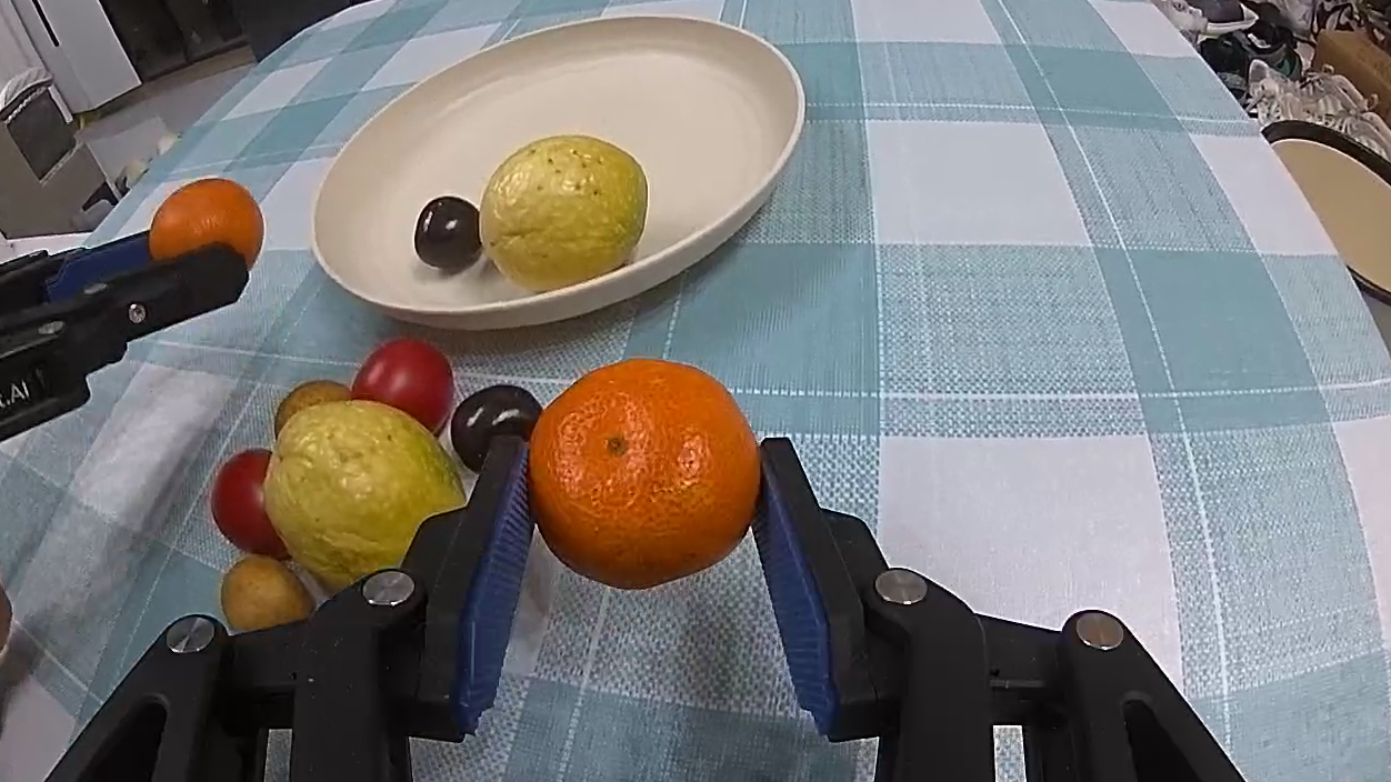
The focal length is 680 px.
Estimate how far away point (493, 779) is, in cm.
12.0
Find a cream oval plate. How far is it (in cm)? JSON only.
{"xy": [704, 103], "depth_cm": 28.1}
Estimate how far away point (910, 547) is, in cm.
14.1
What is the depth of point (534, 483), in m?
0.109
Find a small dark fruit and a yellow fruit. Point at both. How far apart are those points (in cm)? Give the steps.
Small dark fruit: pixel (444, 239), depth ≈ 22.8 cm
Yellow fruit: pixel (359, 474), depth ≈ 13.3 cm
Offset across the image ≈ 5.8 cm
Depth offset = 22.8 - 13.3 = 9.5 cm
Straight-line distance = √(offset across the image² + depth offset²) = √(5.8² + 9.5²) = 11.1 cm
